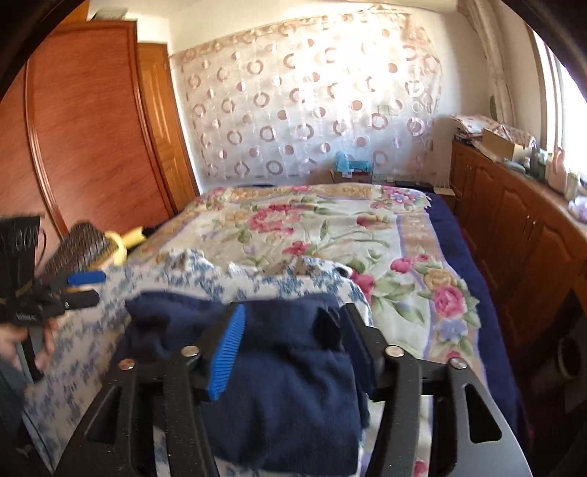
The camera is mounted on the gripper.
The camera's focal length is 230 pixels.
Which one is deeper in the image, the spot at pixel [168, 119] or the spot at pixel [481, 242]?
The spot at pixel [168, 119]
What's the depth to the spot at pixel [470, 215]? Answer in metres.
About 1.20 m
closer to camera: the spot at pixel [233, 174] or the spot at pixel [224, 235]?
The spot at pixel [224, 235]
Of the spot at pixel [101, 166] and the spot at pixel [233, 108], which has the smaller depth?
The spot at pixel [101, 166]
